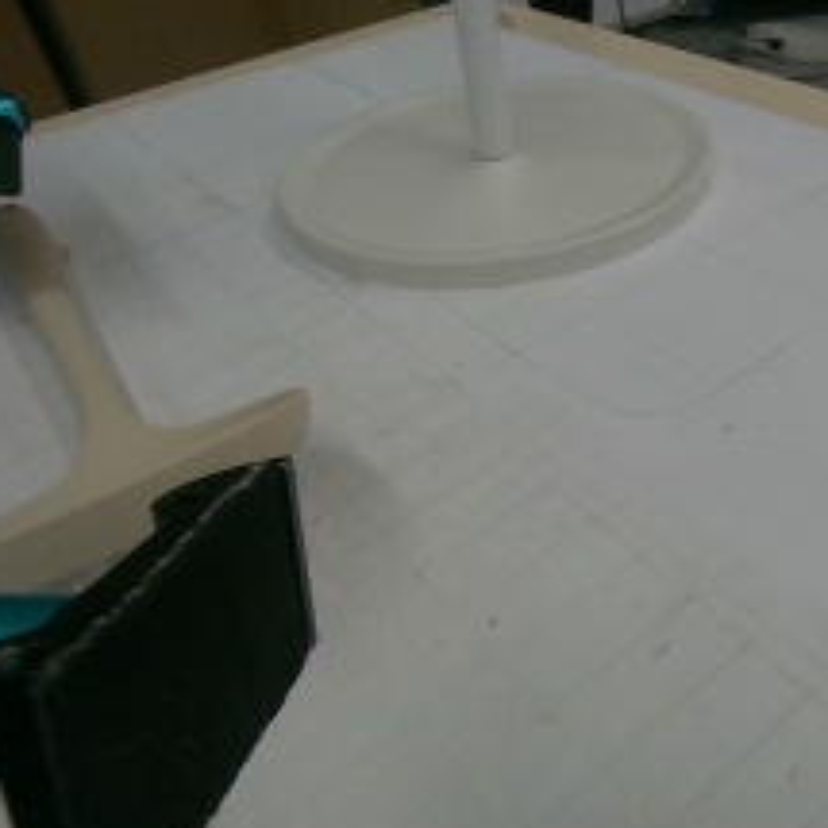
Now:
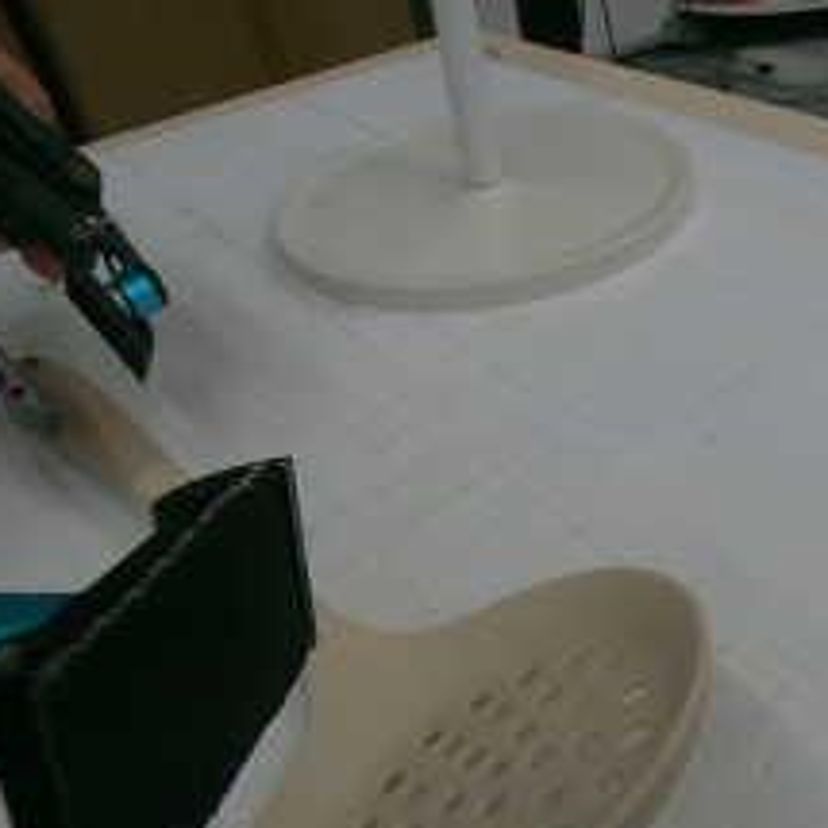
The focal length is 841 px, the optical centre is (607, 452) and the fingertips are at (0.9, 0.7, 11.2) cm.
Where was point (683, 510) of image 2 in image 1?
[704, 502]
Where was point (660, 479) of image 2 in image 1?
[680, 469]
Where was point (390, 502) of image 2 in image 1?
[400, 486]
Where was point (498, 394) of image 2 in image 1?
[511, 376]
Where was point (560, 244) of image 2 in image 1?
[575, 221]
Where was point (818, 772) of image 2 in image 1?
out of view
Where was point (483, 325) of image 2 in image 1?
[495, 303]
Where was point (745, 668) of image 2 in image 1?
[769, 669]
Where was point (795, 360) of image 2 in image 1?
[818, 346]
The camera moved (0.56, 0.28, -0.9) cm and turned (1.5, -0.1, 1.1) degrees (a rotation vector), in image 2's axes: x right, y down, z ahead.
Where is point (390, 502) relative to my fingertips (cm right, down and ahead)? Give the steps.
Same point in image 1: (400, 486)
Lens distortion: small, but the point shifts too little to triangulate reliably
Depth ≈ 26.2 cm
Right of the camera = (x - centre x) · depth / focal length = (390 - 607) · 26.2 / 841 = -6.8 cm
Down from the camera = (y - centre y) · depth / focal length = (502 - 452) · 26.2 / 841 = 1.6 cm
Offset = (right, down, depth) - fingertips = (-6.8, 1.6, 26.2) - (0.9, 0.7, 11.2) = (-7.7, 0.9, 15.0) cm
Would the fingertips close on that exact spot? no
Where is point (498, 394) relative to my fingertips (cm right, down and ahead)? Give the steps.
Same point in image 1: (511, 376)
Lens distortion: small
Corrected for the turn = (511, 376) rotated by (-1.5, 0.1, -1.1) degrees = (511, 400)
Parallax in x = 511 - 498 = 13 px
Pixels from centre = 511 - 607 = -96 px
Depth = (focal length · move right - pixels from centre · move ahead) / parallax = (841 · 0.56 - (-96) · (-0.9)) / 13 = (470.96 - 86.4) / 13 = 384.56 / 13 = 29.6 cm
Right of the camera = (x - centre x) · depth / focal length = (498 - 607) · 29.6 / 841 = -3.8 cm
Down from the camera = (y - centre y) · depth / focal length = (394 - 452) · 29.6 / 841 = -2.0 cm
Offset = (right, down, depth) - fingertips = (-3.8, -2.0, 29.6) - (0.9, 0.7, 11.2) = (-4.7, -2.7, 18.4) cm
Would the fingertips close on that exact spot? no
